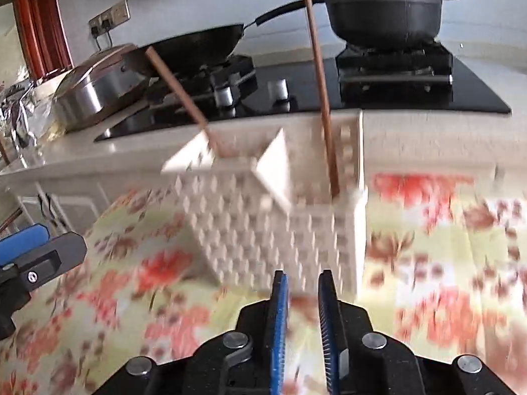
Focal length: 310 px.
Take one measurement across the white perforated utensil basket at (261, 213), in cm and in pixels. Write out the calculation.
Real span ≈ 15.8 cm
Edges: (261, 120), (268, 290)
Span in pixels = √((268 - 261)² + (290 - 120)²) = 170 px
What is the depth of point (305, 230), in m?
0.229
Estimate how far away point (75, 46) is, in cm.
102.9
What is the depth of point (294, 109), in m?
0.442
